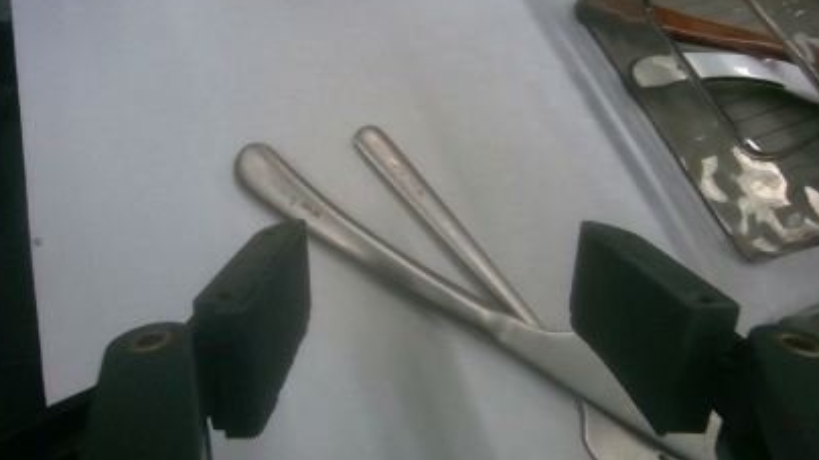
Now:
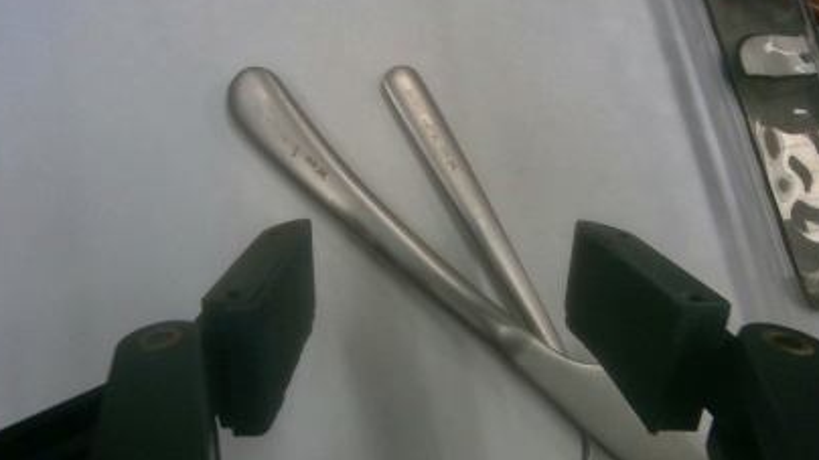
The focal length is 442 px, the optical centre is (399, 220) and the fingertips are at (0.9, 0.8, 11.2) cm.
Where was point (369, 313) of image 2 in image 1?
[369, 319]
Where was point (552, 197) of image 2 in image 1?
[507, 205]
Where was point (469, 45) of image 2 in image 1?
[418, 102]
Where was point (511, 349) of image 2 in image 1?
[495, 330]
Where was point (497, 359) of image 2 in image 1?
[483, 340]
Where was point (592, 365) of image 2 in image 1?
[569, 333]
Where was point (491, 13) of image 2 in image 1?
[432, 76]
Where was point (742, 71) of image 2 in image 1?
[638, 86]
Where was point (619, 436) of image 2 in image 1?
[602, 391]
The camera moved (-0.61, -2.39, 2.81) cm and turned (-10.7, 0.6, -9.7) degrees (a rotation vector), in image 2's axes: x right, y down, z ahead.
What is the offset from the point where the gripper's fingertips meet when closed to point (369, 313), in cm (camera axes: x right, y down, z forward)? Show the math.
Same point in image 1: (369, 319)
Lens distortion: small
Corrected for the turn = (369, 319) rotated by (10.7, -0.6, 9.7) degrees = (356, 229)
Shift in y = 229 - 313 = -84 px
Pixels from centre = 229 - 220 = 9 px
Depth = (focal length * move down - pixels from centre * move ahead) / shift = (442 * (-2.39) - 9 * 2.81) / (-84) = (-1056.38 - 25.29) / (-84) = -1081.67 / (-84) = 12.9 cm
Right of the camera = (x - centre x) * depth / focal length = (369 - 399) * 12.9 / 442 = -0.9 cm
Down from the camera = (y - centre y) * depth / focal length = (313 - 220) * 12.9 / 442 = 2.7 cm
Offset = (right, down, depth) - fingertips = (-0.9, 2.7, 12.9) - (0.9, 0.8, 11.2) = (-1.8, 1.9, 1.7) cm
Is that point where the fingertips would close? no
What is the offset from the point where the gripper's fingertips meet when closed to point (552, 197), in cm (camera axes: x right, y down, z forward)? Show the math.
Same point in image 1: (507, 205)
Lens distortion: small
Corrected for the turn = (507, 205) rotated by (10.7, -0.6, 9.7) degrees = (512, 140)
Shift in y = 140 - 197 = -57 px
Pixels from centre = 140 - 220 = -80 px
Depth = (focal length * move down - pixels from centre * move ahead) / shift = (442 * (-2.39) - (-80) * 2.81) / (-57) = (-1056.38 - (-224.8)) / (-57) = -831.58 / (-57) = 14.6 cm
Right of the camera = (x - centre x) * depth / focal length = (552 - 399) * 14.6 / 442 = 5.1 cm
Down from the camera = (y - centre y) * depth / focal length = (197 - 220) * 14.6 / 442 = -0.8 cm
Offset = (right, down, depth) - fingertips = (5.1, -0.8, 14.6) - (0.9, 0.8, 11.2) = (4.2, -1.6, 3.4) cm
Is that point where the fingertips would close? no
